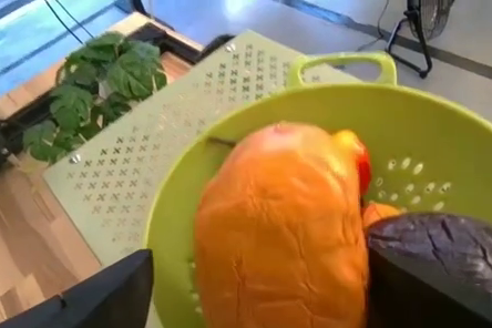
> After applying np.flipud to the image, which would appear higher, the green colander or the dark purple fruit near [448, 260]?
the dark purple fruit
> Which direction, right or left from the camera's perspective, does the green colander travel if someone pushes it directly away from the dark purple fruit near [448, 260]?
left
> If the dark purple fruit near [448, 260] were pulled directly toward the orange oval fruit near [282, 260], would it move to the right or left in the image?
left
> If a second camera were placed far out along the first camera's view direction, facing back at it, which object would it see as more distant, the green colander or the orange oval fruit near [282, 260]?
the orange oval fruit
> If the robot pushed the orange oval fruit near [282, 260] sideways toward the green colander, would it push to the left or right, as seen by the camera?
left
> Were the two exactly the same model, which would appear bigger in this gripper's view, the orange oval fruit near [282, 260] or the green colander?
the orange oval fruit
